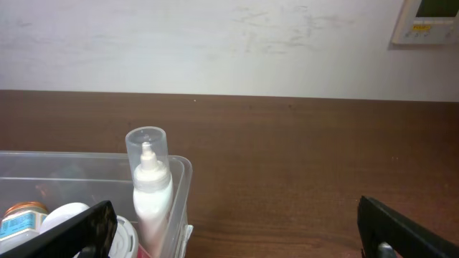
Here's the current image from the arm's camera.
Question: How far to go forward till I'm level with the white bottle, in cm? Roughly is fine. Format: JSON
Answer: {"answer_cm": 7}

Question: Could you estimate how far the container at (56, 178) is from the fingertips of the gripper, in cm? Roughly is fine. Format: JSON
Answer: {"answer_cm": 24}

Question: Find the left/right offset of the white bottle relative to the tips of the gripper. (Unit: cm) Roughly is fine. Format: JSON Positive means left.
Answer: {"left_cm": 6}

